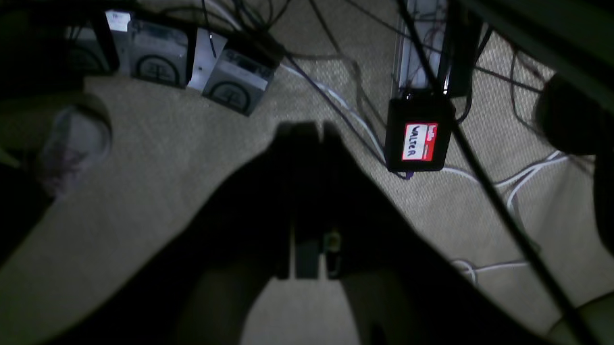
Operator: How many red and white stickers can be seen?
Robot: One
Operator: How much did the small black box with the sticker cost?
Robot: Can't tell from the photo
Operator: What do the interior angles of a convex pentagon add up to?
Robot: They add up to 540 degrees.
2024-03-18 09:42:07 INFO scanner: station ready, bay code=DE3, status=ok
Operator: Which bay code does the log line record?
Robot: DE3
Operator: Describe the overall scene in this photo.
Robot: The photo looks down at a dull grey-beige surface crossed by loose black and white cables. Small dark boxes sit near the top, one with a red and white sticker, and some silvery block-shaped items are at the upper left. A dark, blurry shape fills the lower middle.
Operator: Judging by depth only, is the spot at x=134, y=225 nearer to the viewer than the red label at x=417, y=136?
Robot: No
